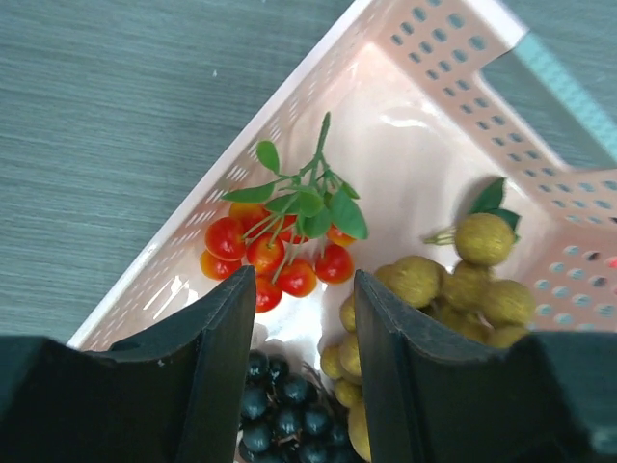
Input: Distance from the end of the fingers to the yellow fruit at pixel column 483, row 236, please.
A. 9cm
B. 32cm
C. 17cm
Output: A
